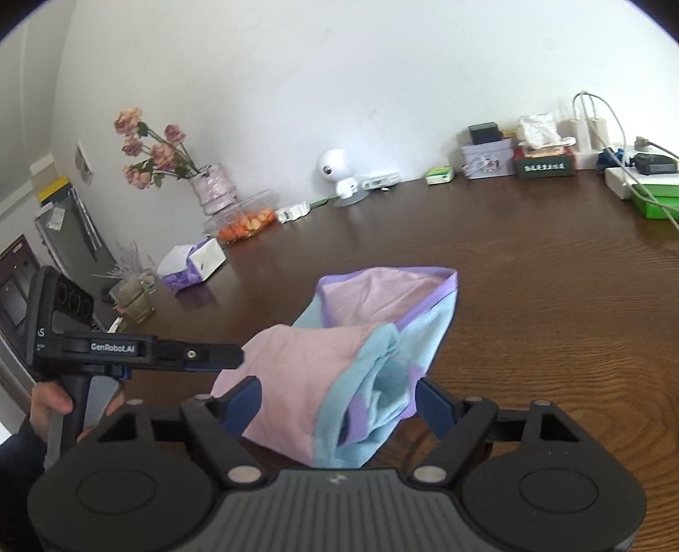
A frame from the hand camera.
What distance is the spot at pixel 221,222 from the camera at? 870 millimetres.
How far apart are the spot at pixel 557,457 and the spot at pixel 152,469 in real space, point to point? 88 millimetres.
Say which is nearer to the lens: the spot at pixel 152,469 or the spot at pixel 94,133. The spot at pixel 152,469.
